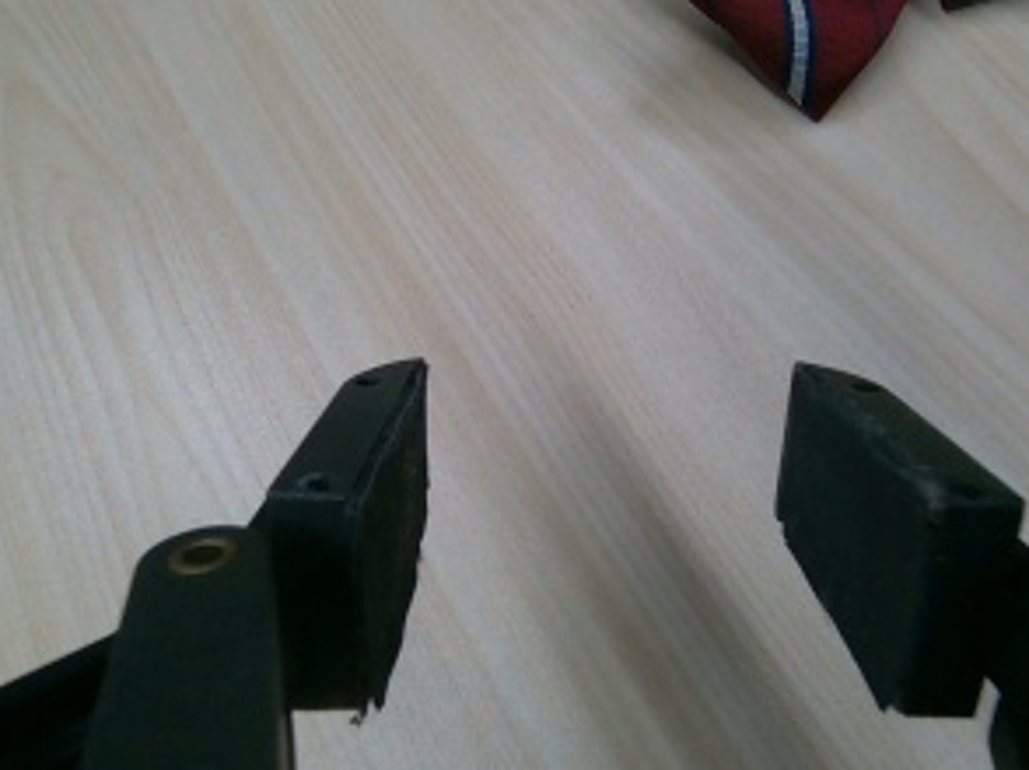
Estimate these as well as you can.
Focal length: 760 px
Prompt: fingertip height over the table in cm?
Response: 4.5

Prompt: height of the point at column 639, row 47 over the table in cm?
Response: 0.0

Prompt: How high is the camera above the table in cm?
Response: 15.4

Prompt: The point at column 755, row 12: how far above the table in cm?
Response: 1.9

